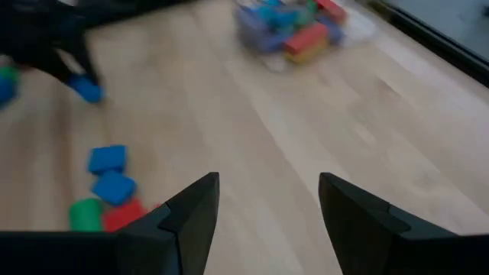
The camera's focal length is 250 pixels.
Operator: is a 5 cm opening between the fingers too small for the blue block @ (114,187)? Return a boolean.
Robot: false
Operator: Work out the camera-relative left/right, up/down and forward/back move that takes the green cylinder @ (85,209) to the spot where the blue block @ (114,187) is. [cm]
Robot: 1.9 cm right, 1.8 cm up, 1.8 cm forward
